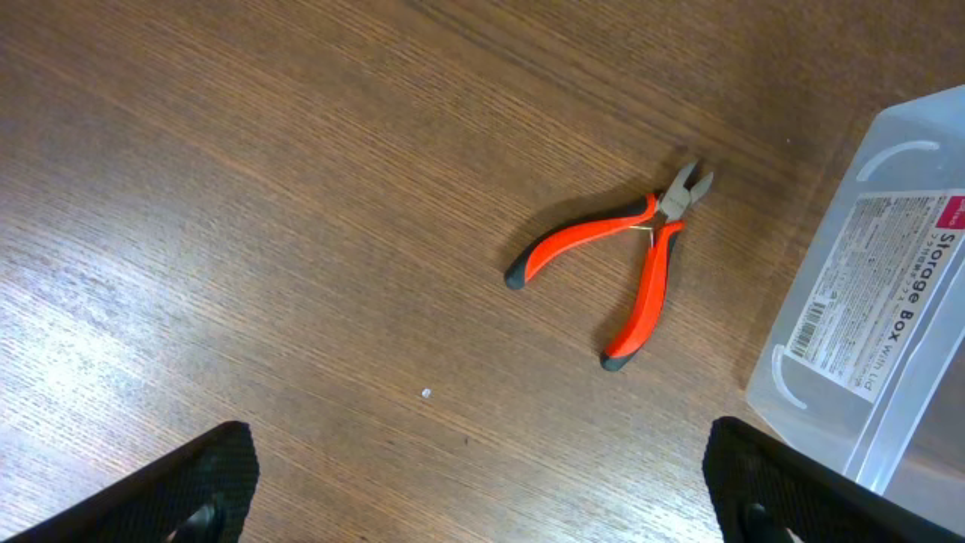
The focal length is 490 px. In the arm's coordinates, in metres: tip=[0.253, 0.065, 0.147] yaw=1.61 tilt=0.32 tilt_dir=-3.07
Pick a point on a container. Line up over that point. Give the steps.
Container: at (855, 389)
Going straight down, the gripper lands at: (485, 295)
Error right in the picture ≈ 0.146 m
Error up in the picture ≈ -0.024 m
Picture right, in the arm's axes = (cos(yaw), sin(yaw)) = (cos(1.61), sin(1.61)) = (-0.039, 0.999)
Picture up, in the arm's axes = (-sin(yaw), cos(yaw)) = (-0.999, -0.039)
Move = error right · picture right + error up · picture up = 0.146 · (-0.039, 0.999) + (-0.024) · (-0.999, -0.039) = (0.018, 0.147) m
Goal = tip + move = (0.253, 0.065) + (0.018, 0.147) = (0.271, 0.212) m
Distance to move = √(0.018² + 0.147²) = 0.148 m
Lined up before the move (within 0.02 m)? 0.148 ≥ 0.02, so no
